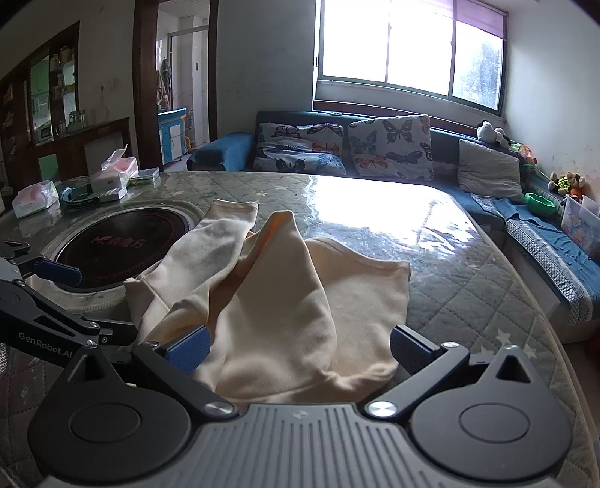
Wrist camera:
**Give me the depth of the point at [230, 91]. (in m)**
1.858 meters

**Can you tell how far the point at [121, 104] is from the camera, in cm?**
185.6 centimeters

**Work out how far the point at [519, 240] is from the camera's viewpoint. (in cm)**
119.5 centimeters

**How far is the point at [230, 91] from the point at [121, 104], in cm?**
108.6 centimeters

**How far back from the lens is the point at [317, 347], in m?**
0.196 meters

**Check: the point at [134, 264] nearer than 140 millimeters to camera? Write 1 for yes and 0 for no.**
0

